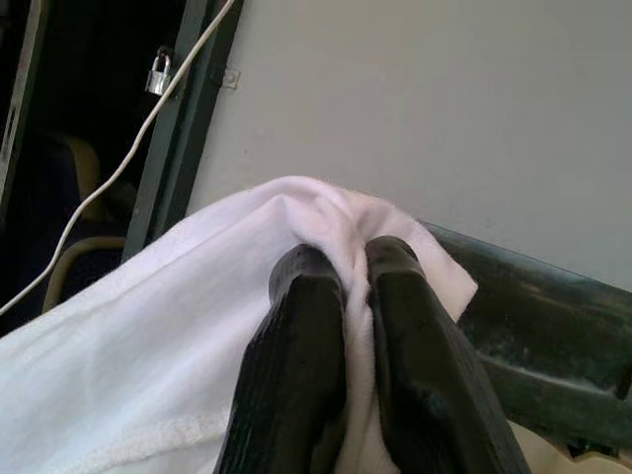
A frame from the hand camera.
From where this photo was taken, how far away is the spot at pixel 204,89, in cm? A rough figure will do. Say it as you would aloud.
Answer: Sixty-nine centimetres.
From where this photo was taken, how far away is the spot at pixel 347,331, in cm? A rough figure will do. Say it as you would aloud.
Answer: Seven centimetres.
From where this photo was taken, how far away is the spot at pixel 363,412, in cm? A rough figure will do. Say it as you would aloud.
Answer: Seven centimetres.
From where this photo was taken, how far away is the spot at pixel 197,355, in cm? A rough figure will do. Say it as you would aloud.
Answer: Ten centimetres.
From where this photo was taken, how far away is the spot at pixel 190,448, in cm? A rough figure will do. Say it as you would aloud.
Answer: Nine centimetres.
